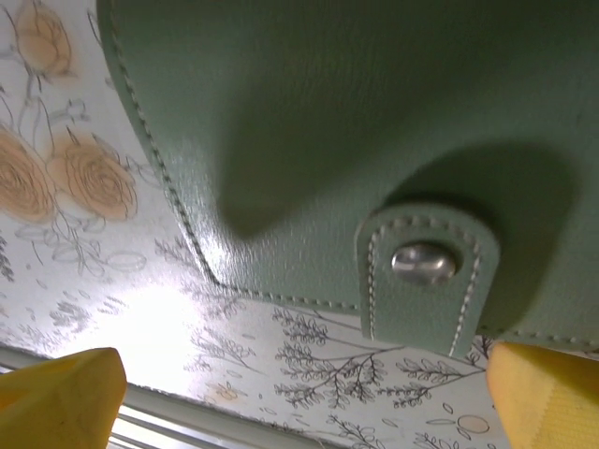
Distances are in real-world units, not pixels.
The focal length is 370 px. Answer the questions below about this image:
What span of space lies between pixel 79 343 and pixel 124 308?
0.057 m

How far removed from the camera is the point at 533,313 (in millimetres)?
67

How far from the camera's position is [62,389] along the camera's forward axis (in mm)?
72

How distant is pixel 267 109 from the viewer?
58mm

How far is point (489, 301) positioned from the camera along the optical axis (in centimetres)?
6.8

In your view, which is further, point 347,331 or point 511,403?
point 347,331

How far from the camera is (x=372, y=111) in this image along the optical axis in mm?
53

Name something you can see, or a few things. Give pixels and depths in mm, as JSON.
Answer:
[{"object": "card holder", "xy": [318, 140], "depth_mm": 58}]

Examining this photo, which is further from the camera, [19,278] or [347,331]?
[19,278]

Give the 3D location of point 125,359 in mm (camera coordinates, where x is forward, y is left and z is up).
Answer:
(172, 84, -64)

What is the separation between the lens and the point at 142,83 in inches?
2.43

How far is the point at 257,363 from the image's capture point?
13.4 cm

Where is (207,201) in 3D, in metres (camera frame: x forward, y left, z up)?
(0.074, 0.019, 0.005)

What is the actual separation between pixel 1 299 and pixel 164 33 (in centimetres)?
18.8

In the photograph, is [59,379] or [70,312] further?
[70,312]

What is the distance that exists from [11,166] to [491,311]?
146mm

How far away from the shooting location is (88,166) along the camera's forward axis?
10.8cm

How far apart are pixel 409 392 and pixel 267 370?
51mm
